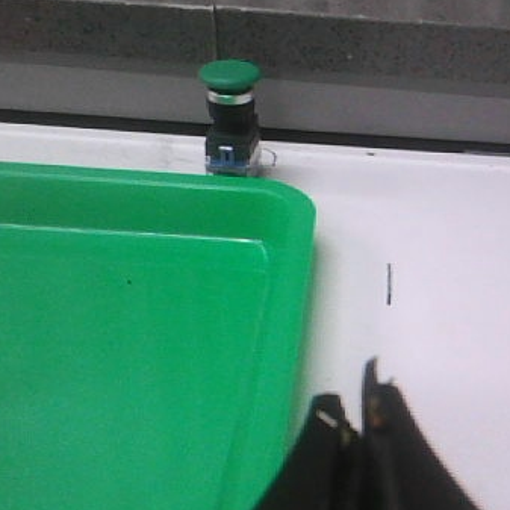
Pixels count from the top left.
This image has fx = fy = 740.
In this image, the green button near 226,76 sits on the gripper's left.
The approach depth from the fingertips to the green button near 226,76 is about 35.3 cm.
